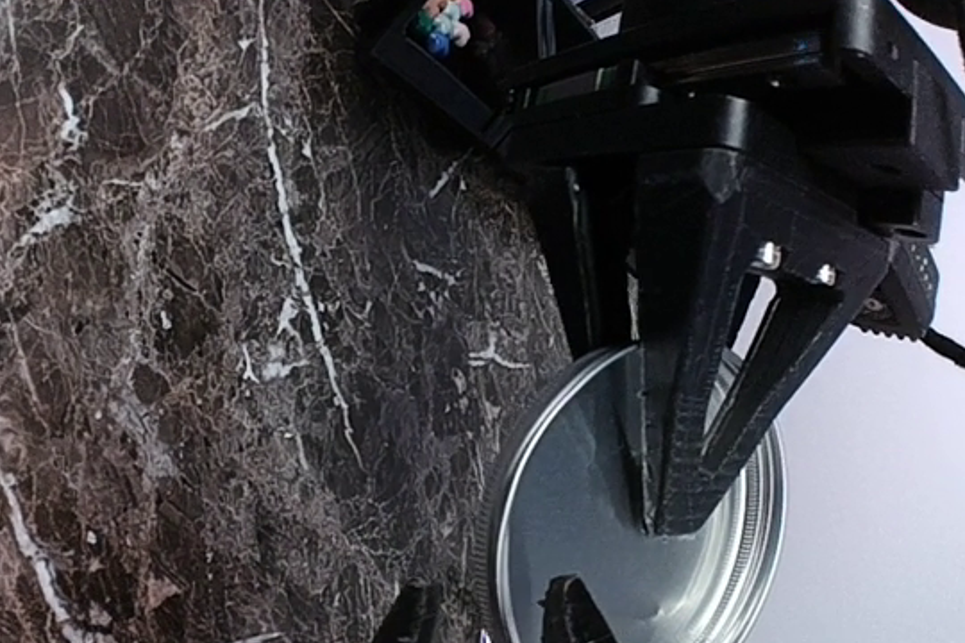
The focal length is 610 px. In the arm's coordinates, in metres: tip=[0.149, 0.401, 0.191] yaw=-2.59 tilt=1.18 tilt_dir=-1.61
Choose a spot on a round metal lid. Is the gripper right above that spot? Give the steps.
Round metal lid: pixel (679, 599)
Where the gripper would land: (492, 602)
Error right in the image: about 0.059 m
Error up in the image: about -0.005 m
Image right, in the arm's axes = (cos(yaw), sin(yaw)) = (cos(-2.59), sin(-2.59)) = (-0.852, -0.524)
Image up, in the arm's axes = (-sin(yaw), cos(yaw)) = (0.524, -0.852)
Move = error right * image right + error up * image up = 0.059 * (-0.852, -0.524) + (-0.005) * (0.524, -0.852) = (-0.053, -0.027) m
New position = tip + move = (0.149, 0.401) + (-0.053, -0.027) = (0.096, 0.374) m
Length of the move = sqrt((-0.053)^2 + (-0.027)^2) = 0.059 m
Lined up (within 0.02 m)? 0.059 >= 0.02, so no
